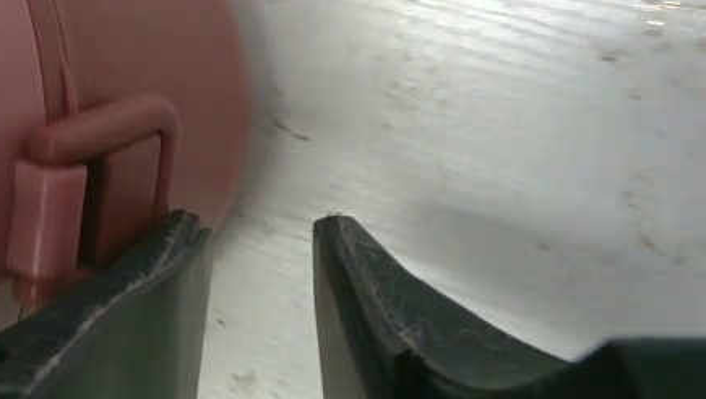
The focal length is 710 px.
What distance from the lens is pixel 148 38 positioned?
0.132m

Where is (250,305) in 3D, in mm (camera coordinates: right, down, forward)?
(-33, 33, 223)

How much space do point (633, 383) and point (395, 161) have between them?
0.164 metres

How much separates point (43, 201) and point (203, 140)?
57 mm

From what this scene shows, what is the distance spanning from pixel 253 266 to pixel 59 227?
0.387 ft

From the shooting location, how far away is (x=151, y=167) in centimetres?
12.7

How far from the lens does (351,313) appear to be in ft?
0.350

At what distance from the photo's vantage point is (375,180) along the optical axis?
203 millimetres

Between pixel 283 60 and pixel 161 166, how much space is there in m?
0.084

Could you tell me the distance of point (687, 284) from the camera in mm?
183

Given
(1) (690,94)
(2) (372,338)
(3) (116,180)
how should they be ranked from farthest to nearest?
(1) (690,94), (3) (116,180), (2) (372,338)

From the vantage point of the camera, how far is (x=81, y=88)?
0.365 ft

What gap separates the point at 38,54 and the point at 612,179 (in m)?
0.140

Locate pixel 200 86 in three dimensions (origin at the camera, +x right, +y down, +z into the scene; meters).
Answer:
(-0.034, -0.025, 0.152)

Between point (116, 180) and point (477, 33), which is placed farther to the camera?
point (477, 33)

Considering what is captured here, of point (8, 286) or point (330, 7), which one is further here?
point (330, 7)

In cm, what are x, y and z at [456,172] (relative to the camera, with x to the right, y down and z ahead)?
(2.7, -0.8, 19.5)

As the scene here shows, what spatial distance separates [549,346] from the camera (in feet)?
0.644

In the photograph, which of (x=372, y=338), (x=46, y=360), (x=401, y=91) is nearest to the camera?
(x=46, y=360)

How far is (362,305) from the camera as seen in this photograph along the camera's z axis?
99mm

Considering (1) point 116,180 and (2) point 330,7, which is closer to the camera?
(1) point 116,180

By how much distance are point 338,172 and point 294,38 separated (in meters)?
0.041

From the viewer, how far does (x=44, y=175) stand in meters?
0.100
